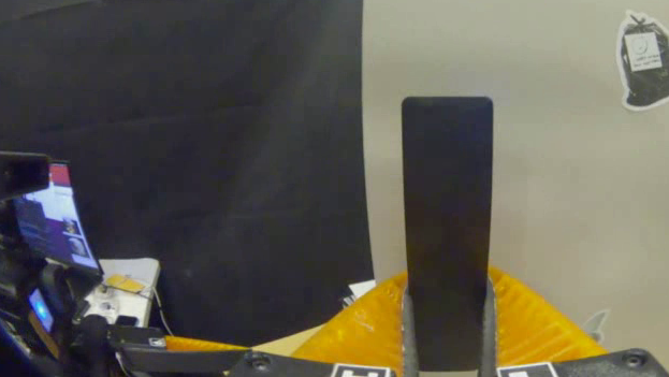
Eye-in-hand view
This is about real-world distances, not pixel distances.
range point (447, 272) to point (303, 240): 25.2 inches
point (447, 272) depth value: 4.6 inches
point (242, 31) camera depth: 23.0 inches
